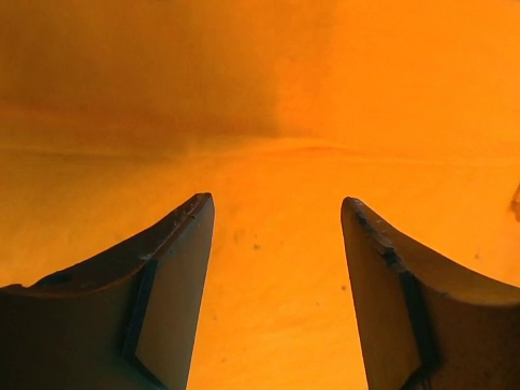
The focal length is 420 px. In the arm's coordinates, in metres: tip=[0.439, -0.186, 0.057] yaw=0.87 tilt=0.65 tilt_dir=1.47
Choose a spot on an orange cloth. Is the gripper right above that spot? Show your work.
Orange cloth: at (149, 46)
Spot straight below the gripper: (230, 157)
Gap right in the image ≈ -0.028 m
Gap up in the image ≈ 0.051 m
Image right, in the arm's axes = (cos(yaw), sin(yaw)) = (cos(0.87), sin(0.87)) = (0.645, 0.764)
Image up, in the arm's axes = (-sin(yaw), cos(yaw)) = (-0.764, 0.645)
Move = gap right × image right + gap up × image up = -0.028 × (0.645, 0.764) + 0.051 × (-0.764, 0.645) = (-0.057, 0.012) m
New position = tip + move = (0.439, -0.186) + (-0.057, 0.012) = (0.382, -0.174) m
Length of the move = √((-0.057)² + 0.012²) = 0.058 m
Lined up (within 0.02 m)? 0.058 ≥ 0.02, so no
